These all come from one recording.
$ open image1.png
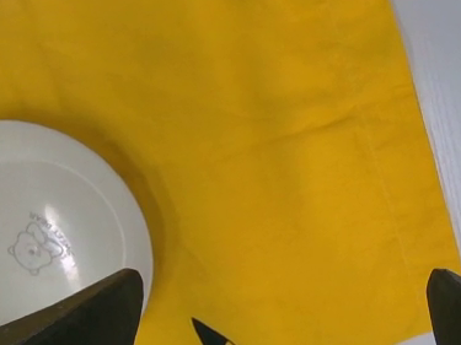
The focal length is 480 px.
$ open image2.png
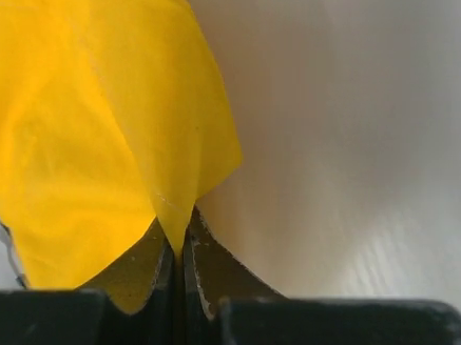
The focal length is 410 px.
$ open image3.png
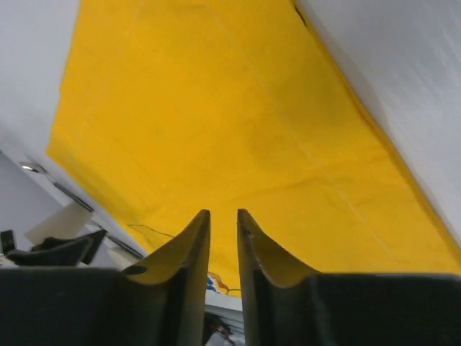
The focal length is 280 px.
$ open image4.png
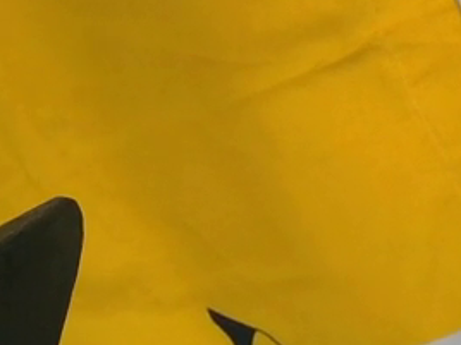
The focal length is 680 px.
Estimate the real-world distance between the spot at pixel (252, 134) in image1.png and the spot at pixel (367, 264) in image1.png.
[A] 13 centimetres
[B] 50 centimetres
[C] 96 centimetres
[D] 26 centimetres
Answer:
[A] 13 centimetres
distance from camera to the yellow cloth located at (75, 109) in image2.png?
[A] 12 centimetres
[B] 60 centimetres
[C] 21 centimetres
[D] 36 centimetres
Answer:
[C] 21 centimetres
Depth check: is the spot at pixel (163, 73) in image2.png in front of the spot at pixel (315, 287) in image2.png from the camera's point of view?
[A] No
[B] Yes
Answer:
[B] Yes
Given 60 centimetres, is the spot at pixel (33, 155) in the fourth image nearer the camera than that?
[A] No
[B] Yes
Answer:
[B] Yes
